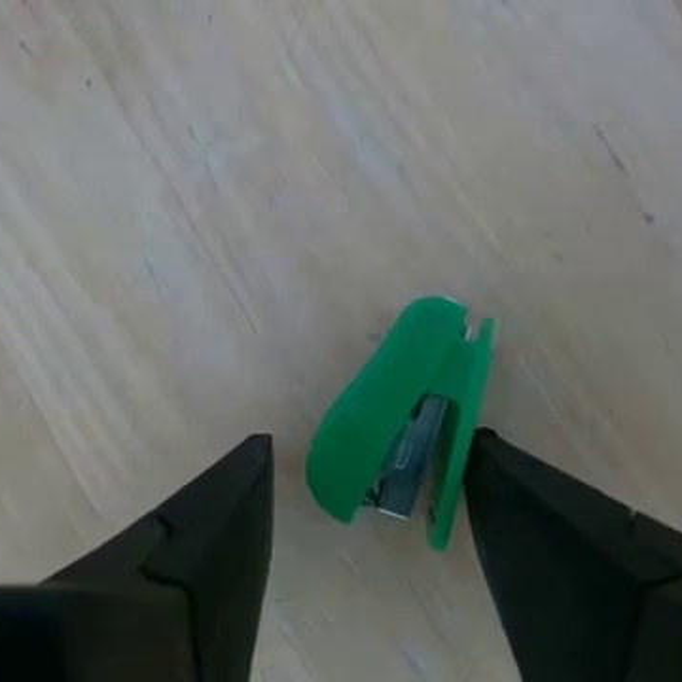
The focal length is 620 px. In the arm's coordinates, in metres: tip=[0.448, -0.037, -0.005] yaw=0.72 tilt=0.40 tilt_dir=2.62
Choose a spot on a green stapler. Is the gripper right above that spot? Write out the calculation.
Green stapler: at (404, 436)
Going straight down, the gripper lands at: (366, 454)
Gap right in the picture ≈ 0.007 m
Gap up in the picture ≈ 0.005 m
Picture right, in the arm's axes = (cos(yaw), sin(yaw)) = (cos(0.72), sin(0.72)) = (0.752, 0.659)
Picture up, in the arm's axes = (-sin(yaw), cos(yaw)) = (-0.659, 0.752)
Move = gap right × picture right + gap up × picture up = 0.007 × (0.752, 0.659) + 0.005 × (-0.659, 0.752) = (0.002, 0.008) m
Target = tip + move = (0.448, -0.037) + (0.002, 0.008) = (0.450, -0.029) m
Distance to move = √(0.002² + 0.008²) = 0.008 m
Lined up (within 0.02 m)? 0.008 < 0.02, so yes
